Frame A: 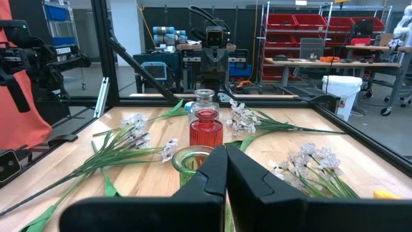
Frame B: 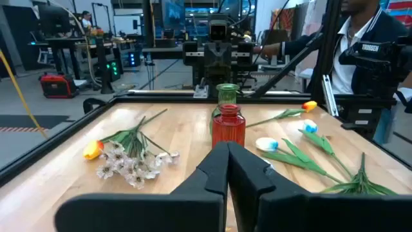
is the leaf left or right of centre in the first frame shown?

left

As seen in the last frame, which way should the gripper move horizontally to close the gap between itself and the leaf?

right

